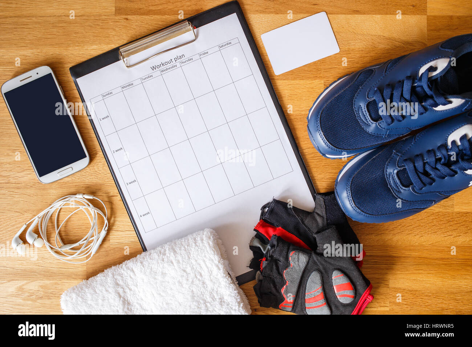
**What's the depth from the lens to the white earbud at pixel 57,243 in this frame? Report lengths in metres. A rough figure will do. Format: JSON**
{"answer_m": 0.43}

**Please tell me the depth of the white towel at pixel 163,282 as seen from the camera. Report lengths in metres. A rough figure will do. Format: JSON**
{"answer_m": 0.41}

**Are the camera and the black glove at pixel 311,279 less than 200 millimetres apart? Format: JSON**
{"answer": false}

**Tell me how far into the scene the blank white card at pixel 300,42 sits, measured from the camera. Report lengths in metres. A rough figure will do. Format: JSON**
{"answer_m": 0.43}

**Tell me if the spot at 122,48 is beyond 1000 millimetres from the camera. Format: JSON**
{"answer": false}

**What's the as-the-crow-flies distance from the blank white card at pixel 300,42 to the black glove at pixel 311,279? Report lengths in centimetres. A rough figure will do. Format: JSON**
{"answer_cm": 29}

